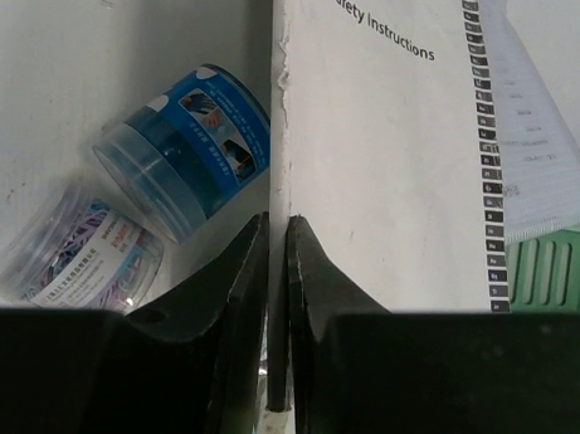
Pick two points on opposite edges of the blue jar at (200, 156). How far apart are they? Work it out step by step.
Real span ≈ 6.0 cm
Endpoints: (151, 100), (233, 195)
Apparent span = sqrt((233 - 151)^2 + (195 - 100)^2) = 125 px
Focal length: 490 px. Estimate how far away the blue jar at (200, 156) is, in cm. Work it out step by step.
Distance from the camera = focal length * real span / apparent span = 490 * 6.0 / 125 = 23.5 cm
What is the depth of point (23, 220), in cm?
24.7
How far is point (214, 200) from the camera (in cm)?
23.6
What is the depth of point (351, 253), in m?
0.174
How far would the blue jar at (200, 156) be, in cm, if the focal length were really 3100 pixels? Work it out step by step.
Distance from the camera = focal length * real span / apparent span = 3100 * 6.0 / 125 = 148.8 cm
